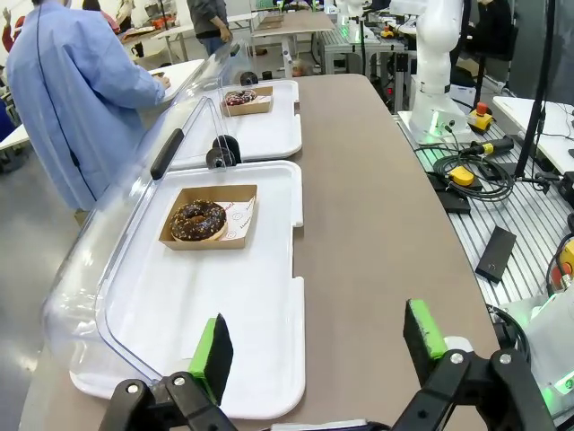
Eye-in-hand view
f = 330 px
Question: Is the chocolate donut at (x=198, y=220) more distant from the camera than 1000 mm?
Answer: no

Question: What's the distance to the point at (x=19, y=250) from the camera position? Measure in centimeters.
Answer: 182.2

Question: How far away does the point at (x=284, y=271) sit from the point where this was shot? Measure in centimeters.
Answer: 44.2

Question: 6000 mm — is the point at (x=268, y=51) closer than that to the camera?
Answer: yes

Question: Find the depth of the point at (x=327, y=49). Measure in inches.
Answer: 84.2

